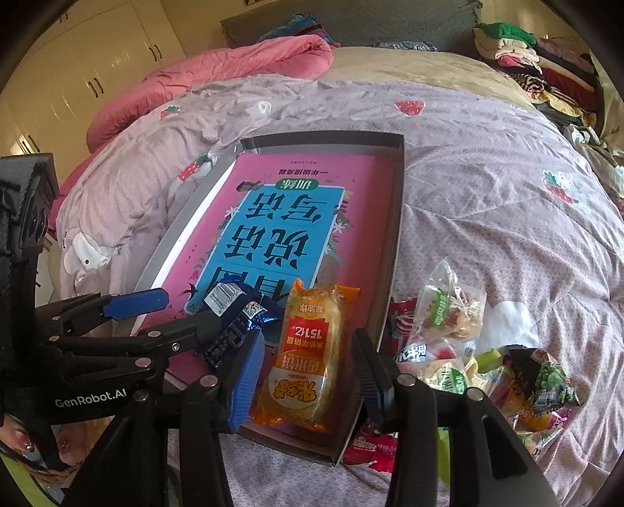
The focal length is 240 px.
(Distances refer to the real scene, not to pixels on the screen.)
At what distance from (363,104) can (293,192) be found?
0.282 metres

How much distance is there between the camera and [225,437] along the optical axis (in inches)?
5.49

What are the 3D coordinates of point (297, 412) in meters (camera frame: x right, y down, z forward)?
(-0.007, 0.079, 0.119)

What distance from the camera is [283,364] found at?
13.6 cm

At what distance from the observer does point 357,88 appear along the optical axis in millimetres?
415

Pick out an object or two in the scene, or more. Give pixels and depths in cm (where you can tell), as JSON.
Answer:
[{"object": "orange snack packet", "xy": [307, 351], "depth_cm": 13.7}, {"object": "lilac strawberry quilt", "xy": [487, 176], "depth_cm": 20.2}, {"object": "blue packet", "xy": [233, 320], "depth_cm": 16.0}, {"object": "box", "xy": [396, 218], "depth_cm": 17.8}, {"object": "pink duvet", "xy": [218, 74]}]

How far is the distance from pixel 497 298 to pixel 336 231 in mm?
146

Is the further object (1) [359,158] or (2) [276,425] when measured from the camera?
(1) [359,158]

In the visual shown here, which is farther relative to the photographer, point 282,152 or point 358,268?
point 282,152

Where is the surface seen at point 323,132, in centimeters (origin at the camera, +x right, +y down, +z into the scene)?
(1.7, -17.1, 25.7)

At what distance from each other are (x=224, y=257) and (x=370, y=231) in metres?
0.139

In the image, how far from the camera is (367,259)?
186 millimetres

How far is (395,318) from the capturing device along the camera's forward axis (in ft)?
0.493

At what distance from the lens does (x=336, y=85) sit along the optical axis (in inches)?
17.27

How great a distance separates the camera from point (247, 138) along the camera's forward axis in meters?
0.291

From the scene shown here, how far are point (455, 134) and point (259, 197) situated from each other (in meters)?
0.290

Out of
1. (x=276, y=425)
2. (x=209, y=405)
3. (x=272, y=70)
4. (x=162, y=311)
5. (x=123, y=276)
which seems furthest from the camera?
(x=272, y=70)

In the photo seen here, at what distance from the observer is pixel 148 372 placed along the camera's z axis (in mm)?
72
